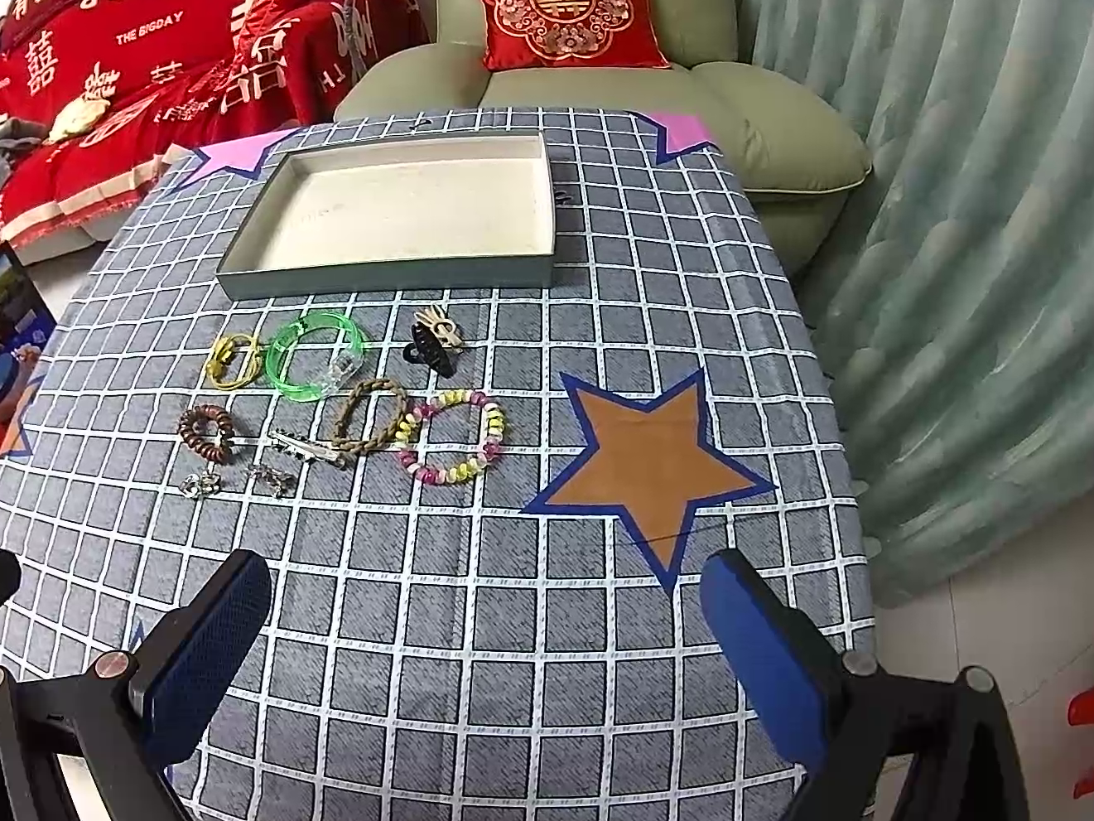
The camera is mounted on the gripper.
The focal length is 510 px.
Placing a thin print of this photo face up on a lightbox and looking down, which side would the silver clip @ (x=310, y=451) appear on: right or left? -> left
If the picture were mirrored vertically, on which side of the silver clip would the jewelry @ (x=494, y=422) show up, right or left? -> right
